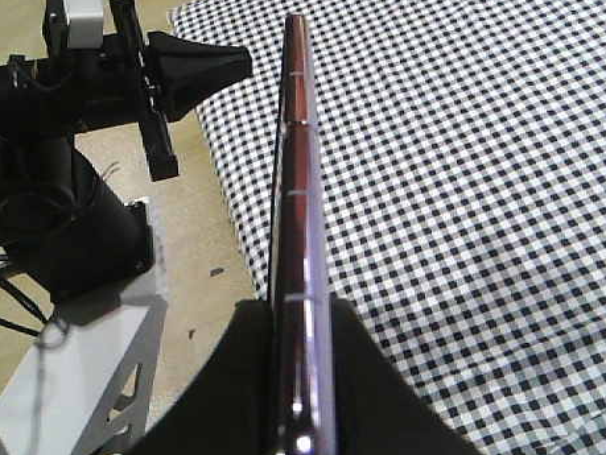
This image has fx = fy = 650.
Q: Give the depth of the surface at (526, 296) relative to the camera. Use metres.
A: It's 0.762 metres away.
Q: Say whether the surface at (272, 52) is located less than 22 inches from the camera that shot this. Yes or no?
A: no
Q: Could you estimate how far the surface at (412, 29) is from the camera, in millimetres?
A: 1066 millimetres or so.
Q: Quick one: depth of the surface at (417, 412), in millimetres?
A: The camera is 83 millimetres from the surface at (417, 412).
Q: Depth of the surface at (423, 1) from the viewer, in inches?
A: About 43.3 inches.
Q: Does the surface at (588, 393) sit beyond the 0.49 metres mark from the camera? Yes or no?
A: yes
